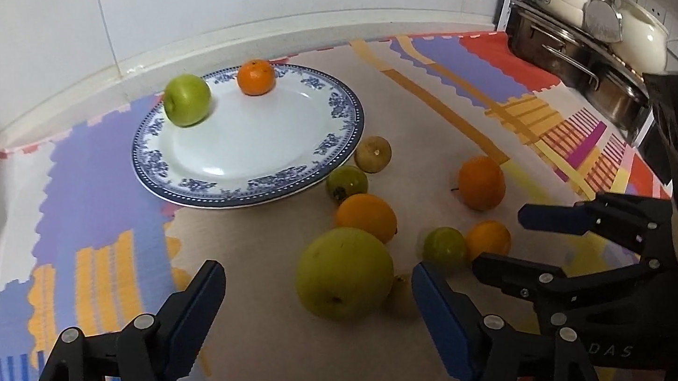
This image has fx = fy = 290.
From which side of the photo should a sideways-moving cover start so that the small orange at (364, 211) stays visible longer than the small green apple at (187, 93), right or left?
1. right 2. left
2. left

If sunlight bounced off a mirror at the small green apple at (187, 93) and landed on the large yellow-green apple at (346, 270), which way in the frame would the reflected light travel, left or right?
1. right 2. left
1. right

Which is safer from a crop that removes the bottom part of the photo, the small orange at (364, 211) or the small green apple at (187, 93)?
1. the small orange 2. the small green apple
2. the small green apple

